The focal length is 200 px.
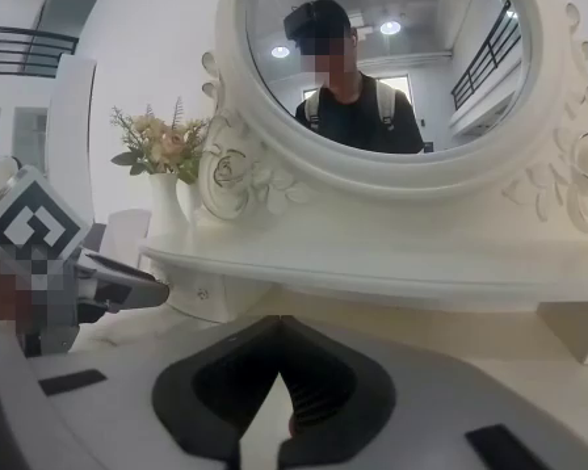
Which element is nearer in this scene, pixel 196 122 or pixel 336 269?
pixel 336 269

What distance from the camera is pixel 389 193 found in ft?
0.67

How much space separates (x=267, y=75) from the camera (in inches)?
9.53

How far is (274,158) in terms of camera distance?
261 mm

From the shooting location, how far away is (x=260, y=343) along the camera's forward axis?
0.292 ft

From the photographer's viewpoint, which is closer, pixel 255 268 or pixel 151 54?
pixel 255 268

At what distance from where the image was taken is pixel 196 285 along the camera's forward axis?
0.21m

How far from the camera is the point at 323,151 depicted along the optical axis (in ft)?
0.72

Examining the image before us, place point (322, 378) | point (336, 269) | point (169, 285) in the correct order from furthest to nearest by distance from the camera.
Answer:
point (169, 285)
point (336, 269)
point (322, 378)

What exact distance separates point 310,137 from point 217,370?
0.775 ft

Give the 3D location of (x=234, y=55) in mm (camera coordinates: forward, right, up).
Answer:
(233, -92, 283)

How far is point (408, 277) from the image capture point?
0.12 m

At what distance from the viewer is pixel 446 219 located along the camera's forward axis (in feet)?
0.63

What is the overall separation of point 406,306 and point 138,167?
0.47 m

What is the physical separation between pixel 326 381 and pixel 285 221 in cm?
22.2

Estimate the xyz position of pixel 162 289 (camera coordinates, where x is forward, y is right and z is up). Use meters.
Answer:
(0.192, -0.145, -0.063)

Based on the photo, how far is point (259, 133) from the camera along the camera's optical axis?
0.25 meters

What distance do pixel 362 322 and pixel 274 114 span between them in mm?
280

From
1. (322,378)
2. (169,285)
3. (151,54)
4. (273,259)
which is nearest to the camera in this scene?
(322,378)

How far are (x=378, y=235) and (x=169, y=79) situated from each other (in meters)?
0.54

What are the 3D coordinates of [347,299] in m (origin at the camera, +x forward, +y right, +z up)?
(0.260, 0.072, -0.088)

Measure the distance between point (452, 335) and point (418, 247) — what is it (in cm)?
10.5

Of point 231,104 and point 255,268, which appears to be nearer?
point 255,268
